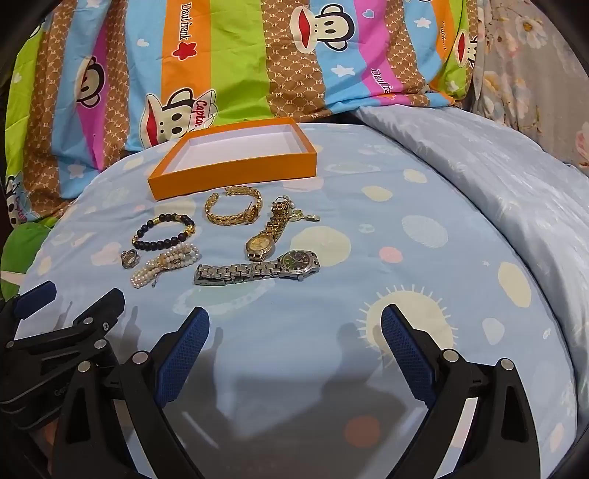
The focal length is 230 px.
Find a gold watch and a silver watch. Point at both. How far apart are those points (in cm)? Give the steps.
Gold watch: pixel (260, 247), depth ≈ 17.6 cm
Silver watch: pixel (297, 263), depth ≈ 16.2 cm
Difference in the image plane ≈ 3.1 cm
Depth difference = 17.6 - 16.2 = 1.4 cm
Straight-line distance = √(difference in the image plane² + depth difference²) = √(3.1² + 1.4²) = 3.4 cm
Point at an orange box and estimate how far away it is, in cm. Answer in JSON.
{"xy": [258, 150], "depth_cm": 33.8}
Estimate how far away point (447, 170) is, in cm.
25.9
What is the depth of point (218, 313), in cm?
14.1
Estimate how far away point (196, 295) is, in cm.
15.0
